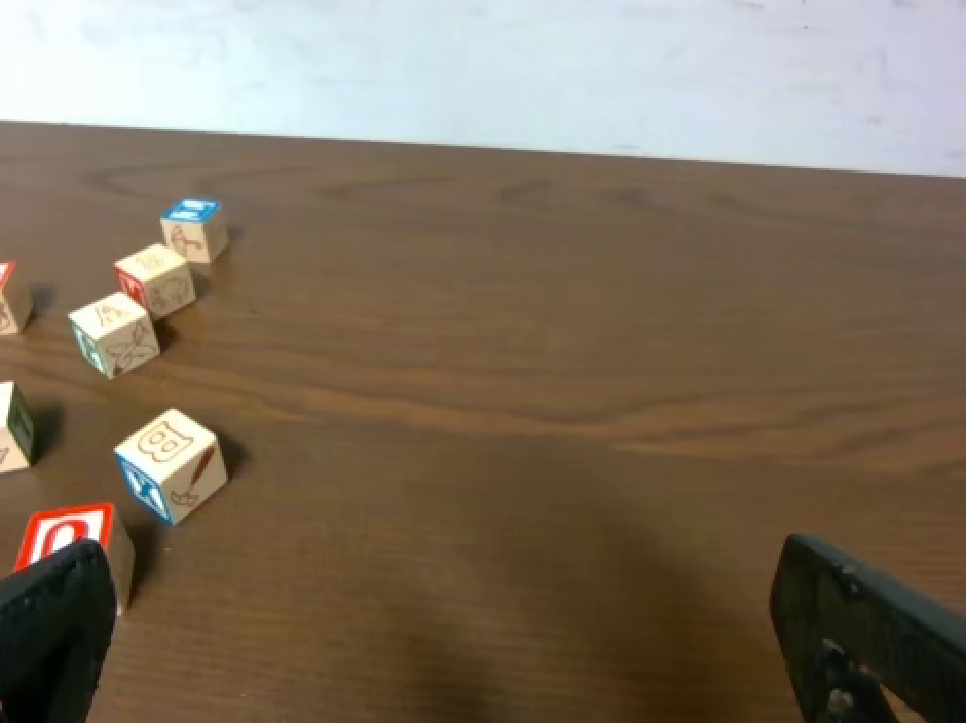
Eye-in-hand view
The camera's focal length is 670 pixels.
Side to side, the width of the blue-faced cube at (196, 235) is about 4 centimeters.
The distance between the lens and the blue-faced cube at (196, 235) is 41 centimeters.
